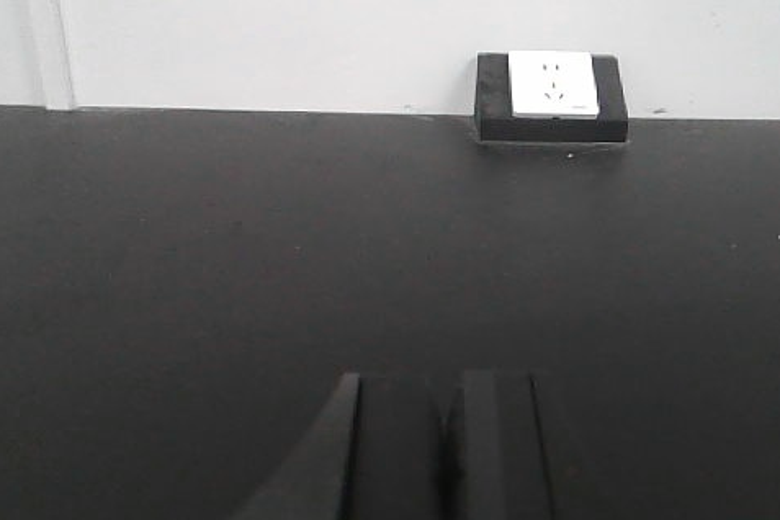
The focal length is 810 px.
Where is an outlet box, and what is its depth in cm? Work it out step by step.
Pixel: (553, 80)
Opposite edges: (511, 85), (594, 85)
Size in the image = 594 - 511 = 83 px
Real size ≈ 8.4 cm
Distance from the camera = focal length * real size / size in the image = 810 * 8.4 / 83 = 82.0 cm
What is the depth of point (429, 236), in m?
0.589
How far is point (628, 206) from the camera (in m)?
0.651
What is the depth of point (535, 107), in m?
0.784
